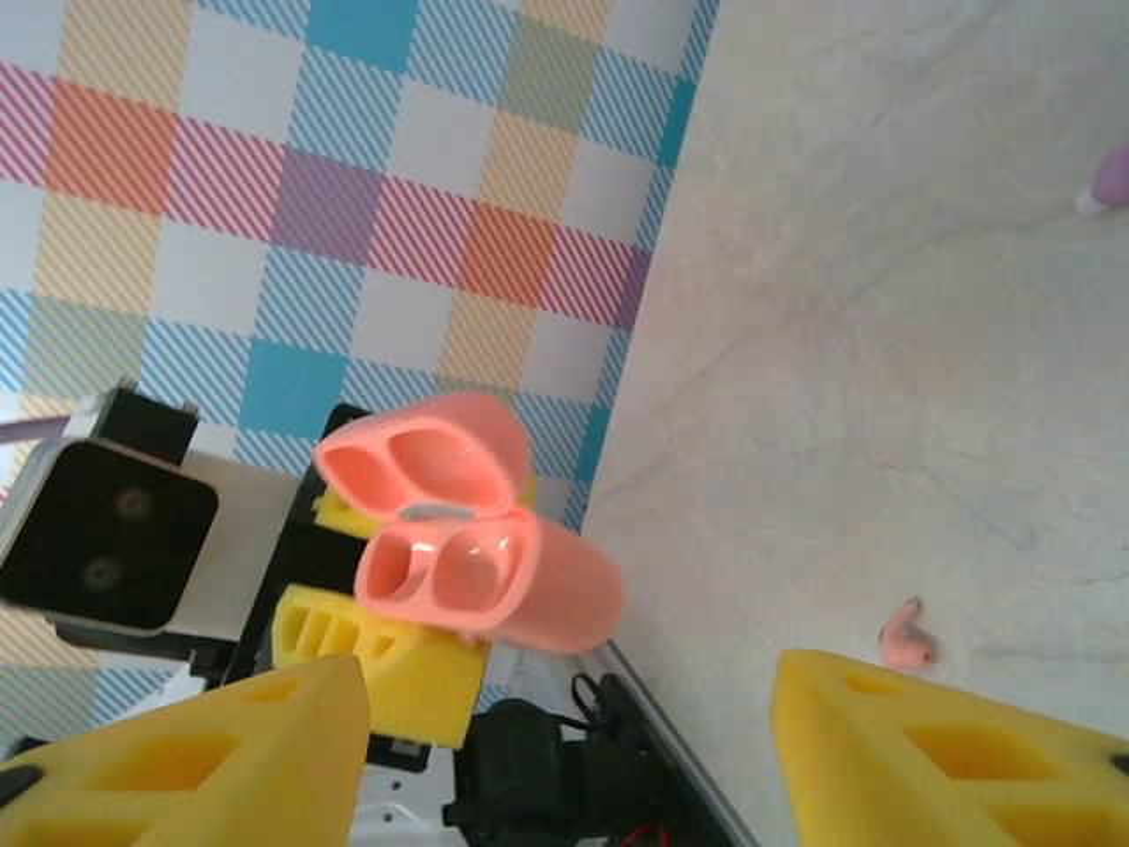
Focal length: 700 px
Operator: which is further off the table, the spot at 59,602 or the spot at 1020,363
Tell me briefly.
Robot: The one that's higher is the spot at 59,602.
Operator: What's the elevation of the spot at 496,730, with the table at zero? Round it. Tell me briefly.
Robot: The spot at 496,730 is 13 cm above the table.
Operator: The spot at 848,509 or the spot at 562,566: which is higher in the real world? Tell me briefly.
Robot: Of the spot at 848,509 and the spot at 562,566, the spot at 562,566 is higher.
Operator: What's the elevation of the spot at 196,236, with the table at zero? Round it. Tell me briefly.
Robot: Measured up from the table, the spot at 196,236 is at 39 cm.
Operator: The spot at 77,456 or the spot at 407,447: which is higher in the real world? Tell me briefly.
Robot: Of the spot at 77,456 and the spot at 407,447, the spot at 77,456 is higher.
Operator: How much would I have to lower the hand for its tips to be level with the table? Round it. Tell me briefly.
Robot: To bring its tips level with the table, the hand must descend 24 cm.
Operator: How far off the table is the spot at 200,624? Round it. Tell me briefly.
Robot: Relative to the table, the height of the spot at 200,624 is 30 cm.
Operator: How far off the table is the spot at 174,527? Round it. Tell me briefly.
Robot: The spot at 174,527 is 31 cm above the table.
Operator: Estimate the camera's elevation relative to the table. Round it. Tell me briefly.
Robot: The camera is 28 cm above the table.
